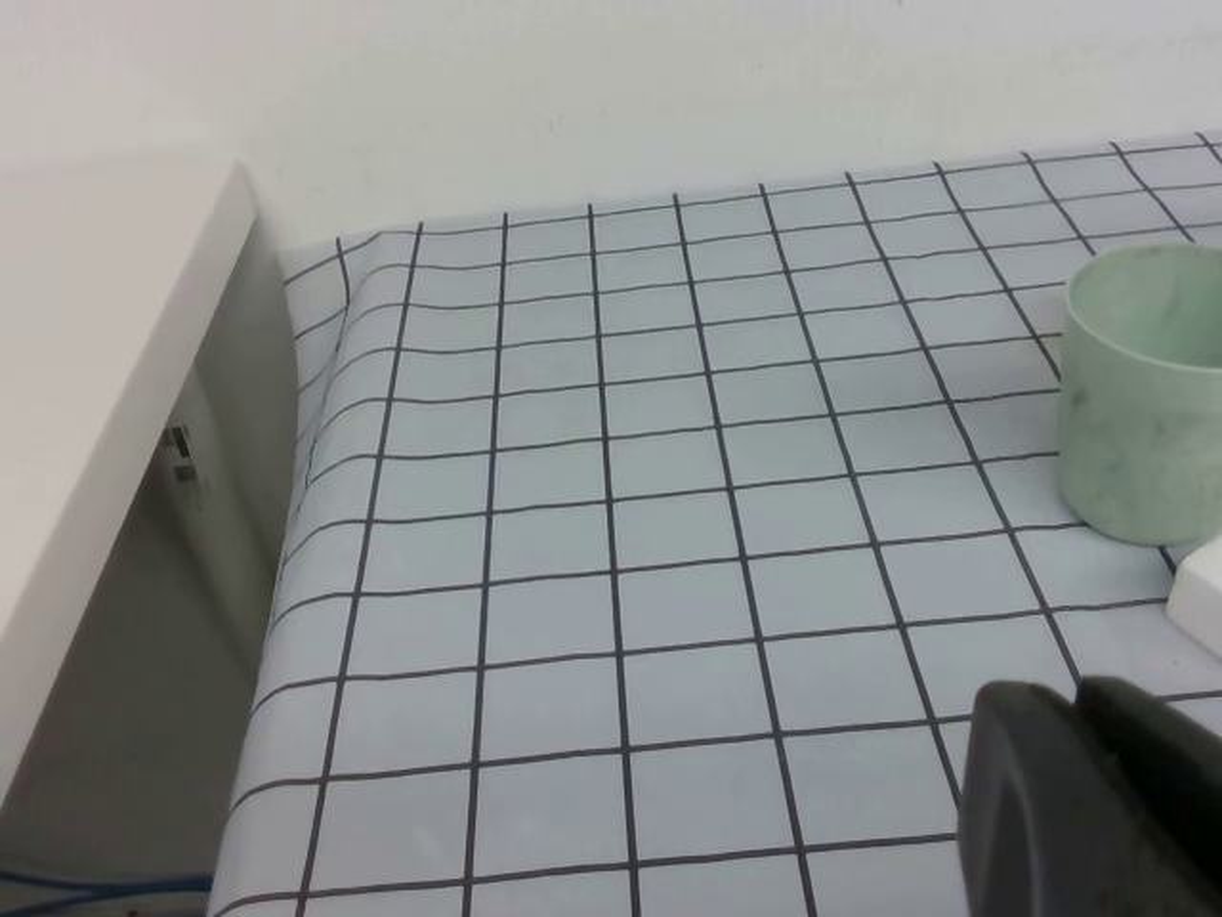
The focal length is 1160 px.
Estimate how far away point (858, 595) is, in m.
0.42
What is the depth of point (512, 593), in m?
0.44
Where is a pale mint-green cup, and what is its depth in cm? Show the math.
Pixel: (1138, 434)
Edges: (1139, 249), (1139, 543)
Size in the image = 543 − 249 = 294 px
True size ≈ 10.6 cm
Distance from the camera = focal length × true size / size in the image = 1160 × 10.6 / 294 = 41.8 cm
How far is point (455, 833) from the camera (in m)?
0.36
